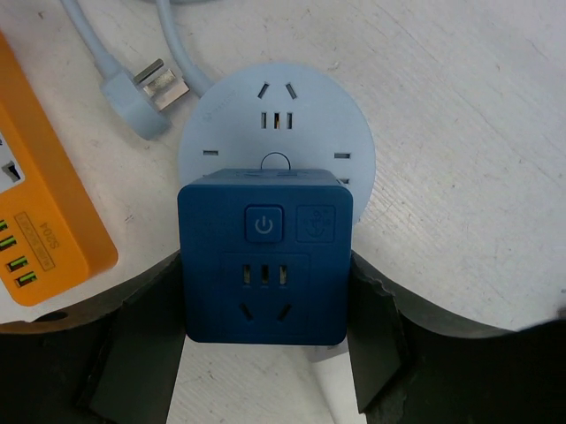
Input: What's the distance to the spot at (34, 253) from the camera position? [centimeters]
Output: 18.3
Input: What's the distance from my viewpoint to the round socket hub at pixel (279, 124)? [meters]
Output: 0.168
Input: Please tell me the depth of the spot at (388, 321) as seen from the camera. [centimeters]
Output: 8.2
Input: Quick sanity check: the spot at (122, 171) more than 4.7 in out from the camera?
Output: yep
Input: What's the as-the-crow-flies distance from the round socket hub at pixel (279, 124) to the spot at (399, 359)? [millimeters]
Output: 124
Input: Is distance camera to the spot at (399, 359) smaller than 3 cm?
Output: nope
